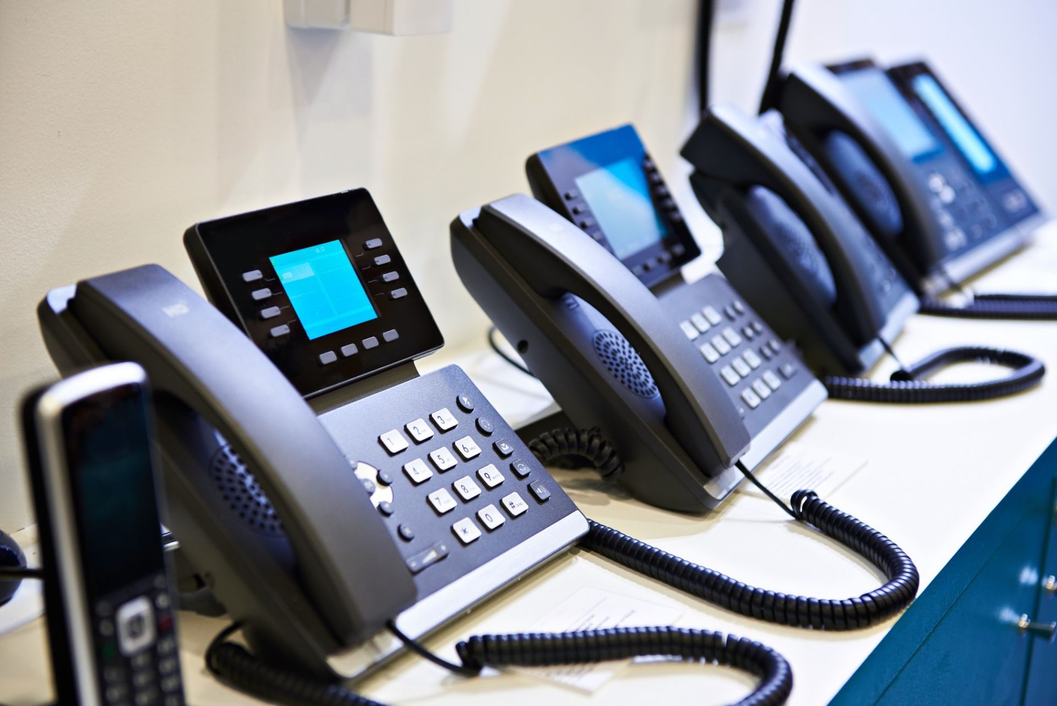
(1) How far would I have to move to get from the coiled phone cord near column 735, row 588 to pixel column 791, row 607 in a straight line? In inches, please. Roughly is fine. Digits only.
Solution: 1
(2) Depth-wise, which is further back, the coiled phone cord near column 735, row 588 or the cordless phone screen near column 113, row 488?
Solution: coiled phone cord
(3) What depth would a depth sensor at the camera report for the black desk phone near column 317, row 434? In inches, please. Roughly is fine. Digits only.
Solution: 25
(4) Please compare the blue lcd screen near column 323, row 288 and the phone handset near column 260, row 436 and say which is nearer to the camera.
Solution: phone handset
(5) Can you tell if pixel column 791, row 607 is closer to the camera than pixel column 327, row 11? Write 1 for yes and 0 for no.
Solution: 1
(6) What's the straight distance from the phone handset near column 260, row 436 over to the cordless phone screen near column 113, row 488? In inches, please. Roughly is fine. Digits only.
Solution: 3
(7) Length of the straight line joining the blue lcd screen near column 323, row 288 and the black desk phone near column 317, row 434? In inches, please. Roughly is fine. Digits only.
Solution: 5
